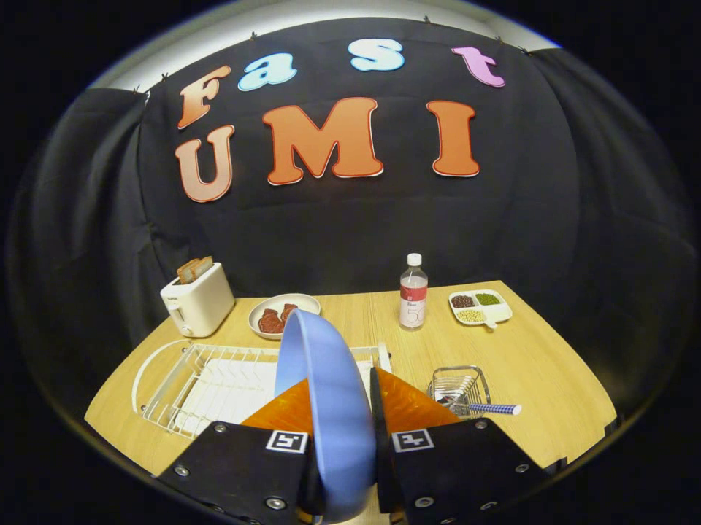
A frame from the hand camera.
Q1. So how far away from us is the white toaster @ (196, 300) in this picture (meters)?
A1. It's about 0.482 m away.

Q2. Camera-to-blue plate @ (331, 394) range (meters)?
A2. 0.088 m or so.

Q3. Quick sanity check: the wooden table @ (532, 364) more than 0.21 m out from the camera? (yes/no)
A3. yes

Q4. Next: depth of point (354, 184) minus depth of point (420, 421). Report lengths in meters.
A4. Point (354, 184) is farther by 0.589 m.

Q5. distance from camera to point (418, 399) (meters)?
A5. Somewhere near 0.095 m.

